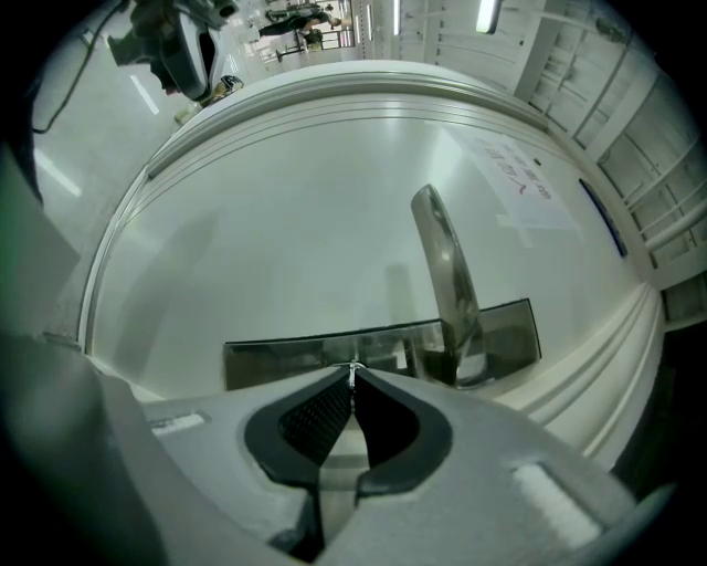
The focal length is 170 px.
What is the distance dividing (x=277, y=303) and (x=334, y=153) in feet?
0.826

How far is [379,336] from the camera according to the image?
13.1 centimetres

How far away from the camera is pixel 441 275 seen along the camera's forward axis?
9.1 centimetres

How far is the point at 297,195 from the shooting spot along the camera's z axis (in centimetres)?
20.2

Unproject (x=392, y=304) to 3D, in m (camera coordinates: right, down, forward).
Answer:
(0.033, 0.019, 0.143)

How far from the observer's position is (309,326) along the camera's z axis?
0.140 m

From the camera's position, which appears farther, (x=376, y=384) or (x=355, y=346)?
(x=355, y=346)

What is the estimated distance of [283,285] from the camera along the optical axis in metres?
0.156

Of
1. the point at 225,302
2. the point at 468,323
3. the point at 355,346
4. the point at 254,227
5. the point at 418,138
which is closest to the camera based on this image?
the point at 468,323

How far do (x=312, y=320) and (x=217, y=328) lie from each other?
109 millimetres

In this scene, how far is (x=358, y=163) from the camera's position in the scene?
8.60 inches

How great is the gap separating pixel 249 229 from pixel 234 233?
0.023 m

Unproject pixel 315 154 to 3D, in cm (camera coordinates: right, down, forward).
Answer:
(-6.7, -21.7, 23.8)

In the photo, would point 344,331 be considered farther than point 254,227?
No

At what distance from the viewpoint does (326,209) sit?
0.614 ft

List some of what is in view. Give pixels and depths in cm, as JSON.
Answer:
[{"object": "small silver key", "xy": [352, 376], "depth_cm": 9.8}, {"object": "handle", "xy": [441, 265], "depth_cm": 9.2}, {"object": "lock plate", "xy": [288, 360], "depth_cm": 12.7}]

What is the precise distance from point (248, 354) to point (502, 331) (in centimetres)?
23.6

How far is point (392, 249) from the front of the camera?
0.532 ft
